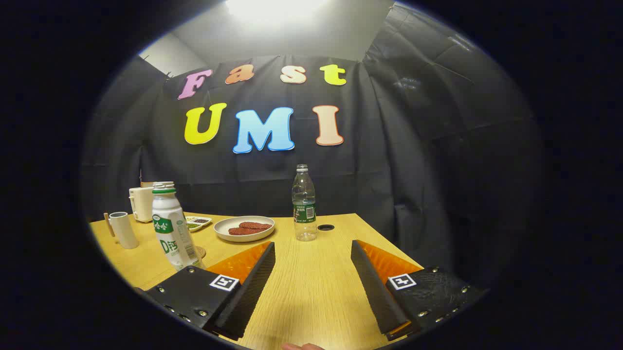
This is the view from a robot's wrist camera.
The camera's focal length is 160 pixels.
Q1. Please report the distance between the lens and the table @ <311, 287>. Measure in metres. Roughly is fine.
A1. 0.19 m

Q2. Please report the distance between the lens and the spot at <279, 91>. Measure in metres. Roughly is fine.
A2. 0.85 m

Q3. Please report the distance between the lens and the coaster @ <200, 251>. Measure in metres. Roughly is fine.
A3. 0.27 m

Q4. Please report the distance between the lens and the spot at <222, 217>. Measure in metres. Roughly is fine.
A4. 0.63 m

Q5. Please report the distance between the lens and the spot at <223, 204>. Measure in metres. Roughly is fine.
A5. 0.79 m

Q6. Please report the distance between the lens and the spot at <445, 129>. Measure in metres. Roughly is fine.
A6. 0.48 m

